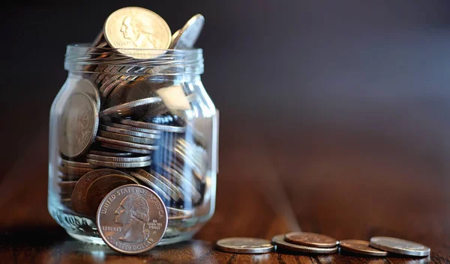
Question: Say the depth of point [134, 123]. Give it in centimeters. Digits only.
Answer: 32.1

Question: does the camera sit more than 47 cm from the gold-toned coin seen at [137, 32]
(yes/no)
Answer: no

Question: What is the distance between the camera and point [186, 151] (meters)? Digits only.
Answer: 0.336

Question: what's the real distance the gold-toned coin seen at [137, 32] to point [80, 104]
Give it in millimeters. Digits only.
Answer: 34

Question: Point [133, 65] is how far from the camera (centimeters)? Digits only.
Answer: 32.9

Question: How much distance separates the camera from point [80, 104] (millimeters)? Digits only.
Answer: 333

